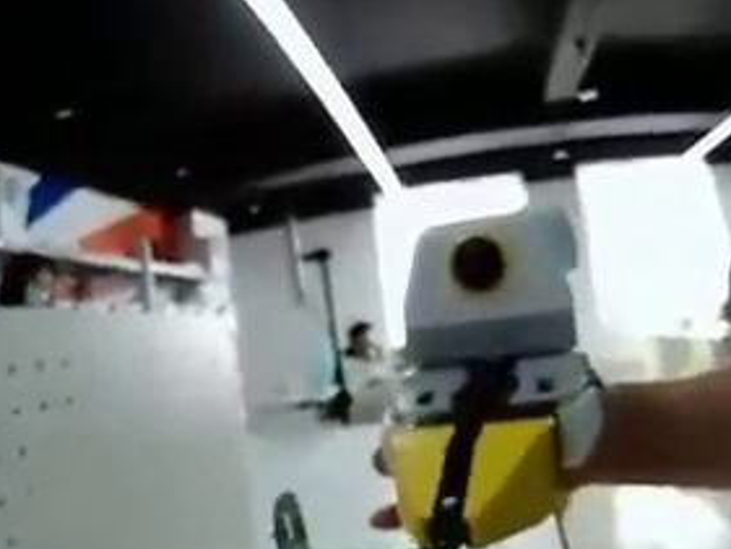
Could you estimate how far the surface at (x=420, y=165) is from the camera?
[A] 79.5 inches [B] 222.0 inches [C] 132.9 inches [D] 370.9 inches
B
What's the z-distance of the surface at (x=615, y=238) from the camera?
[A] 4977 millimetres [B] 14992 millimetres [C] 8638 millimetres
A
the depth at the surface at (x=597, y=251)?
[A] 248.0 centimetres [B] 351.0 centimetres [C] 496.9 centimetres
C
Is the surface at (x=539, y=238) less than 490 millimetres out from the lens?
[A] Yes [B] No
A
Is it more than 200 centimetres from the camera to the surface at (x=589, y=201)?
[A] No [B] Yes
B
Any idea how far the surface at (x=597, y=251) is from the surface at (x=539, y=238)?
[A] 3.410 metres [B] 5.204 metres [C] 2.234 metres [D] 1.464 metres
B
